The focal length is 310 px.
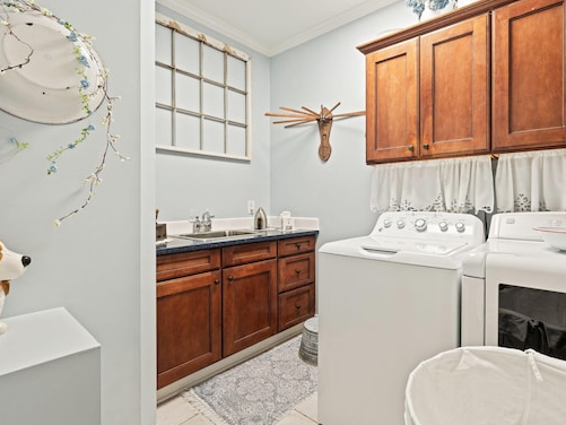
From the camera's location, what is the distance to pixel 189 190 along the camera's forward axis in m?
2.71

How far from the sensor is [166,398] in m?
1.92

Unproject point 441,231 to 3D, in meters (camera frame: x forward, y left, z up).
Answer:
(1.70, -0.91, -0.10)

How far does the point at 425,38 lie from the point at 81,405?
2.21 metres

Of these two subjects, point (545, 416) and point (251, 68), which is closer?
point (545, 416)

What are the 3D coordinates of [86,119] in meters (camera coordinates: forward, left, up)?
(1.20, 0.73, 0.35)

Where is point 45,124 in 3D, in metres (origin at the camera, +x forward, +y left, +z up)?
(1.10, 0.80, 0.30)

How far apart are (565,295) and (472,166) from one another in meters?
1.07

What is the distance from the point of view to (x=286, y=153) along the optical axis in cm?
317

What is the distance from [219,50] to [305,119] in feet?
3.33

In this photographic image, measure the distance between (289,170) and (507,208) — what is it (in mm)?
1943

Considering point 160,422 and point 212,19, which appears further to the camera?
point 212,19

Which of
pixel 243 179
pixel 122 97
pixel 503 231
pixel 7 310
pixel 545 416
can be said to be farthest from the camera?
pixel 243 179

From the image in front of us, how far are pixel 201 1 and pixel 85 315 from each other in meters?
2.49

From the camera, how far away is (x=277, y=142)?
325cm

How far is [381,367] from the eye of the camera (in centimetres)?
134

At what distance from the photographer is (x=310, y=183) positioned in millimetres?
2953

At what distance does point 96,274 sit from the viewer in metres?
1.24

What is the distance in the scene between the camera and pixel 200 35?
2.69m

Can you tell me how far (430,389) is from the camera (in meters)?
0.80

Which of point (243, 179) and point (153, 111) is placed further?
point (243, 179)

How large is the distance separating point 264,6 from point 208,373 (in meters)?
2.86

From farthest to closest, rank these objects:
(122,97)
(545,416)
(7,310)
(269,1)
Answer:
1. (269,1)
2. (122,97)
3. (7,310)
4. (545,416)
